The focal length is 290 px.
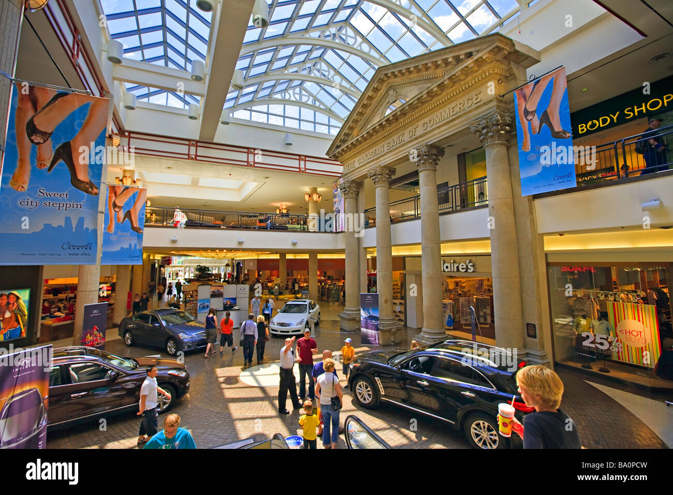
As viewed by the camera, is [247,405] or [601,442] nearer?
[601,442]

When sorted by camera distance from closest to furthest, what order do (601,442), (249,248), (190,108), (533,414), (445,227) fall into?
(533,414)
(601,442)
(445,227)
(190,108)
(249,248)

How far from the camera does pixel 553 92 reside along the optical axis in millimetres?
7215

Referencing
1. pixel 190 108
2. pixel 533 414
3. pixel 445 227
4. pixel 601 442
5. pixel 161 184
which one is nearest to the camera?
pixel 533 414

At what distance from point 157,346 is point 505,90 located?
14.6m

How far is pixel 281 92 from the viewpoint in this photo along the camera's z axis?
67.4 ft

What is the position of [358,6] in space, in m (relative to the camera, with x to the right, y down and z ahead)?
(1.06, -11.56, 14.02)

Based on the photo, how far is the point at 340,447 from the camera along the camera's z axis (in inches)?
202

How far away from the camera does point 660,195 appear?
6391 mm

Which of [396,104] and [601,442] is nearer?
[601,442]

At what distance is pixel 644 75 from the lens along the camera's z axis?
8.41m

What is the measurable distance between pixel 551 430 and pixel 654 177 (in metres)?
7.54

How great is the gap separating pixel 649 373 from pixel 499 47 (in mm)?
9683

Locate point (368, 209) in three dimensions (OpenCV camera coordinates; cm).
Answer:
(205, -241, 1852)

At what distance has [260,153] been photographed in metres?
18.3

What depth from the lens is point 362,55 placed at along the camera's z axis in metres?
14.4

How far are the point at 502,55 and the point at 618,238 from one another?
6261 millimetres

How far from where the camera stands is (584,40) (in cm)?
818

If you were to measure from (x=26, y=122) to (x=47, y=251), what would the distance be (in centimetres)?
241

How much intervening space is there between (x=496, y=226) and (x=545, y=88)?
3.71 meters

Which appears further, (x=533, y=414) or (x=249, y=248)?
(x=249, y=248)

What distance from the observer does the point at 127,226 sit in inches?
435

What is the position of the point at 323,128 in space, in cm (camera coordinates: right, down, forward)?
(-99, -894, 2198)
